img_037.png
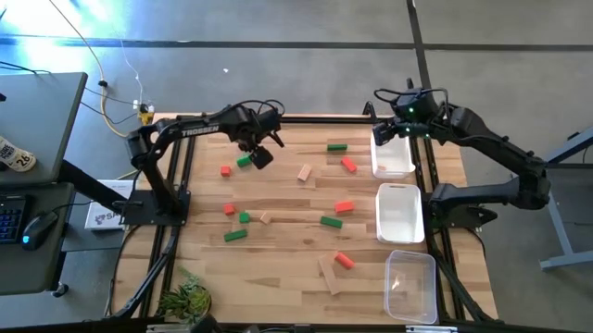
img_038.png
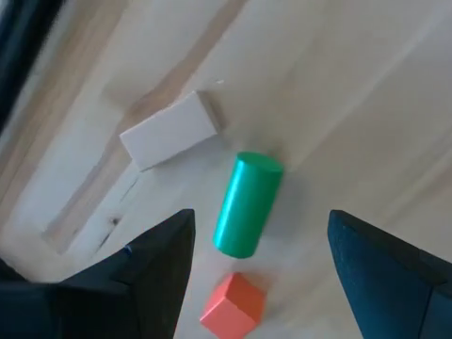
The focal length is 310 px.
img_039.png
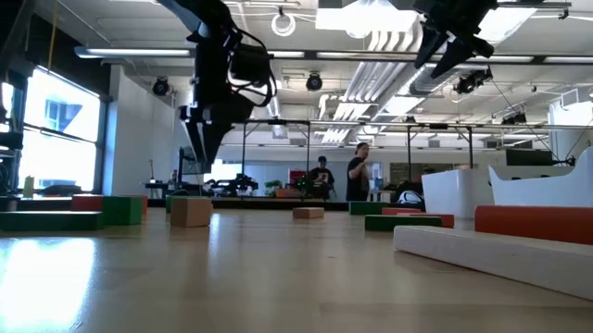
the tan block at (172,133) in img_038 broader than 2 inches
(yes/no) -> no
